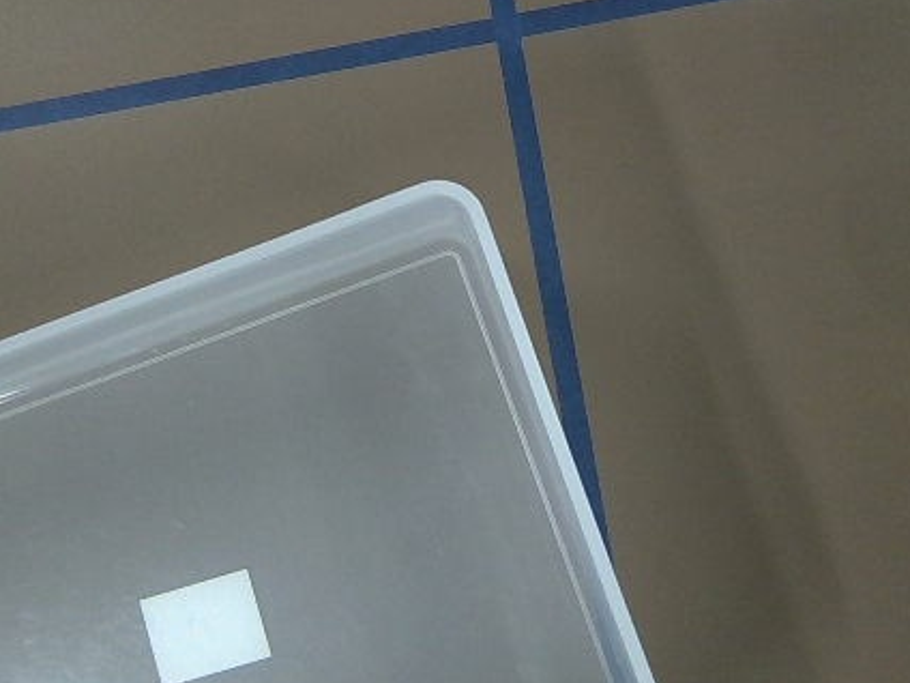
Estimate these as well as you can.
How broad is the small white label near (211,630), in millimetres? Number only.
43

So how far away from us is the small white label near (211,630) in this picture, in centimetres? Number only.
38.3

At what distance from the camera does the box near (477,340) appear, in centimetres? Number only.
38.8

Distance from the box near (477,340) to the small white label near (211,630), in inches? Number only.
5.9

